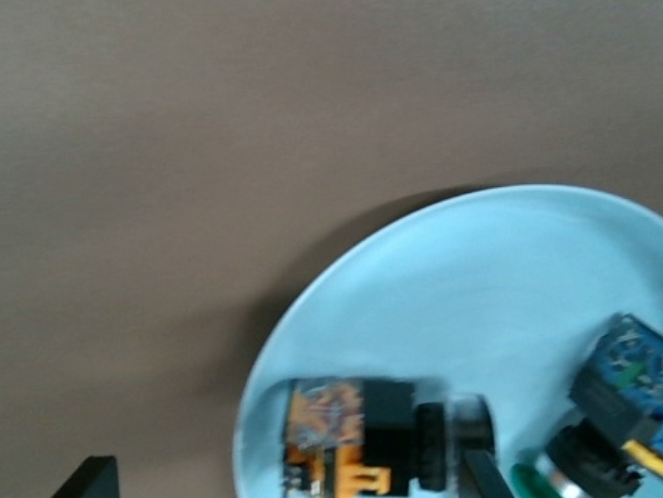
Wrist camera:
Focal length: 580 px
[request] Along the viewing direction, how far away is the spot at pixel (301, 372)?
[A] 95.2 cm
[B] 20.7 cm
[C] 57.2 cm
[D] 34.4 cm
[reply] [B] 20.7 cm
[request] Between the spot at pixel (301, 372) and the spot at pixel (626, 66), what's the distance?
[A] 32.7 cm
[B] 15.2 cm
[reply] [B] 15.2 cm
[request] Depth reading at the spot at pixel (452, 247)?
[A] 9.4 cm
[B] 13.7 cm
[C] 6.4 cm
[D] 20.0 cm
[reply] [D] 20.0 cm
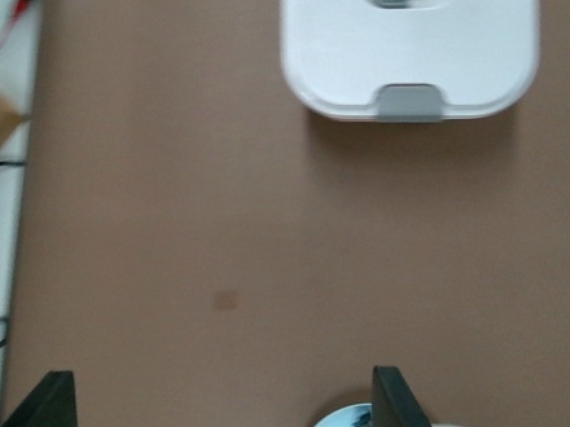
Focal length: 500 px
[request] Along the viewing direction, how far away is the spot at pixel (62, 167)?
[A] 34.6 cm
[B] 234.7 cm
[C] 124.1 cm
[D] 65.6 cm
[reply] [D] 65.6 cm
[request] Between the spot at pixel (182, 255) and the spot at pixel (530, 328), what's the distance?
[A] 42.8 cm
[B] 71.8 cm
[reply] [A] 42.8 cm
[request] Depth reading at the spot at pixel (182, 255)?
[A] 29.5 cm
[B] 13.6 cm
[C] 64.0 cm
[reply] [C] 64.0 cm
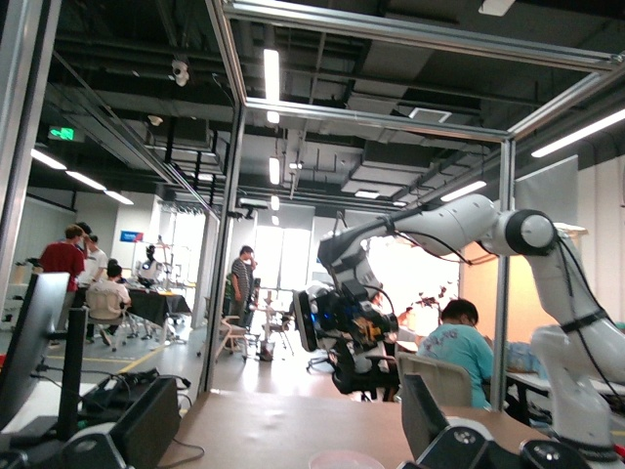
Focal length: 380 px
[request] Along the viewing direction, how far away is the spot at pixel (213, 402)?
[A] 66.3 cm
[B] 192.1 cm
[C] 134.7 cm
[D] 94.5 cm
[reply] [C] 134.7 cm
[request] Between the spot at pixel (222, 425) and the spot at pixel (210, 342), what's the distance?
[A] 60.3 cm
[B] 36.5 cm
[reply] [B] 36.5 cm
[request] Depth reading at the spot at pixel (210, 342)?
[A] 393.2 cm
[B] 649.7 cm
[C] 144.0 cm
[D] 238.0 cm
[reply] [C] 144.0 cm
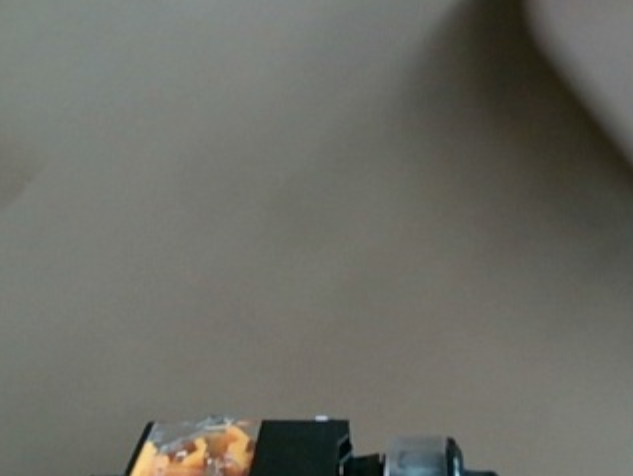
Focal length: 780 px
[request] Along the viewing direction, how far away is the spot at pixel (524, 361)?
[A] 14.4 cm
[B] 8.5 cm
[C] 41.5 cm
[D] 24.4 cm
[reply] [C] 41.5 cm
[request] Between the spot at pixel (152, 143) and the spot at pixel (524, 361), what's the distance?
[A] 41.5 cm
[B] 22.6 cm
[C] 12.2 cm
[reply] [B] 22.6 cm
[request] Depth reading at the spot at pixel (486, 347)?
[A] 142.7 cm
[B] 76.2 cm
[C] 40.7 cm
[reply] [C] 40.7 cm
